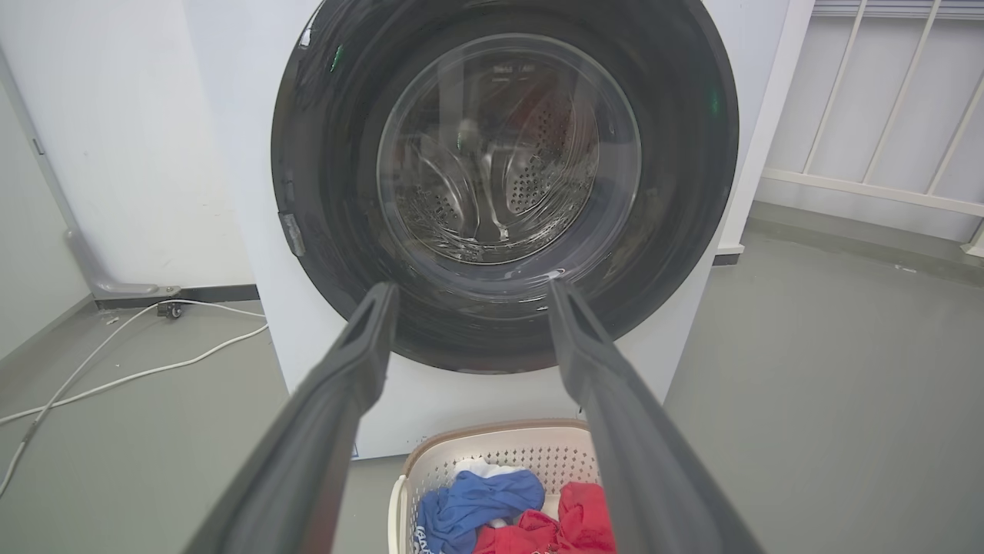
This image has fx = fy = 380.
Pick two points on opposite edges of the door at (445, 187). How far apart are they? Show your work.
Actual size: about 48.6 cm
Endpoints: (274, 187), (729, 187)
Apparent size = 729 - 274 = 455 px
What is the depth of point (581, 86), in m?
0.40
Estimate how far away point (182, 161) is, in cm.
87.3
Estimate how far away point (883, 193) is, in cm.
159.0
